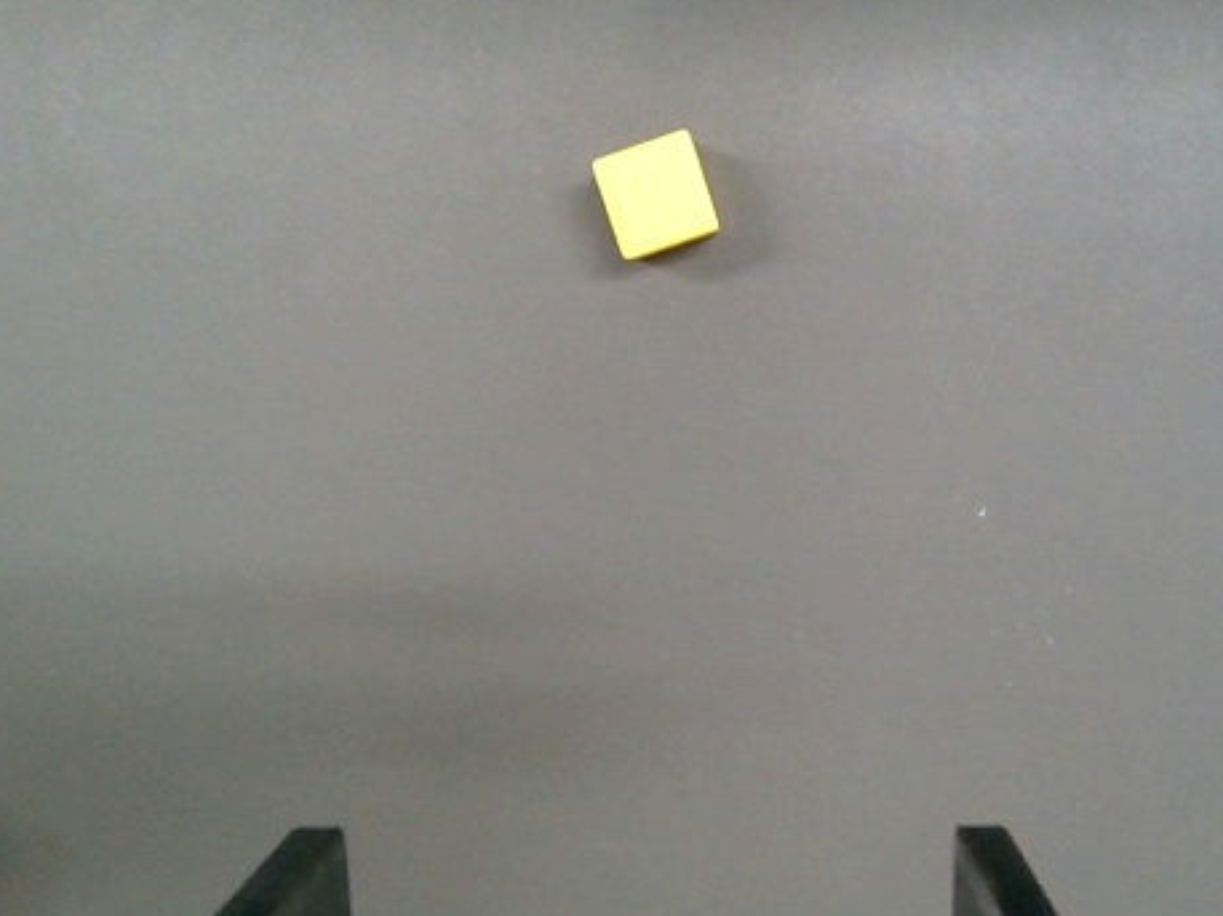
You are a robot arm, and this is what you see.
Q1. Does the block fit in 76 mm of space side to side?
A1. yes

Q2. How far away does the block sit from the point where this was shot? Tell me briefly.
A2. 502 mm from the camera.

